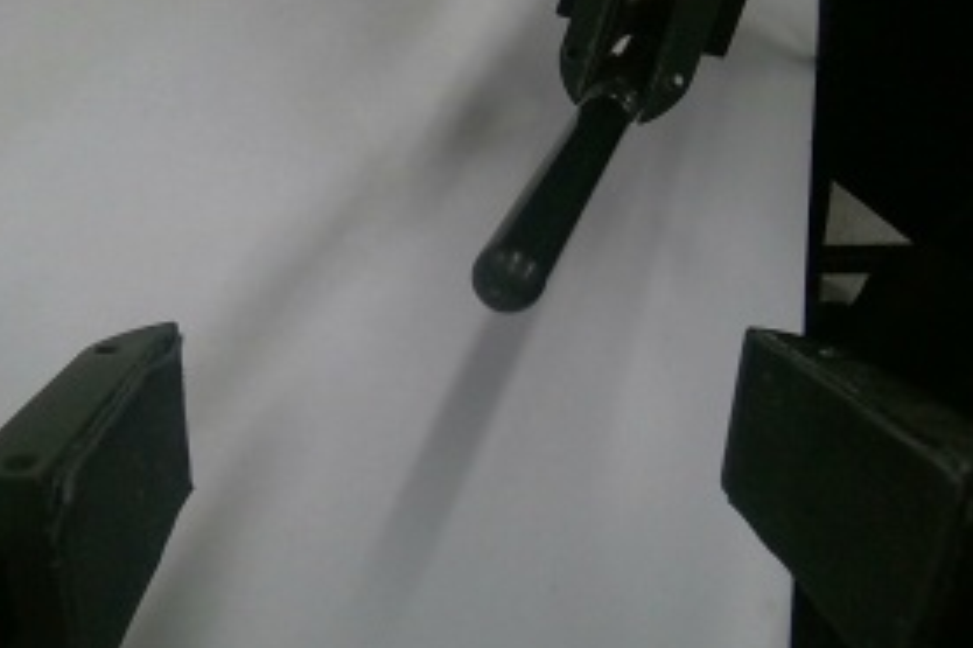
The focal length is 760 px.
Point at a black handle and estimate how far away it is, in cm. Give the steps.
Location: (512, 267)
Opposite edges: (526, 188), (579, 215)
Size in the image = √((579 − 526)² + (215 − 188)²) = 59 px
Actual size ≈ 1.0 cm
Distance from the camera = focal length × actual size / size in the image = 760 × 1.0 / 59 = 12.9 cm
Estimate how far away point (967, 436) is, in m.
0.07
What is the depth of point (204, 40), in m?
0.21
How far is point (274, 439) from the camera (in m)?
0.17
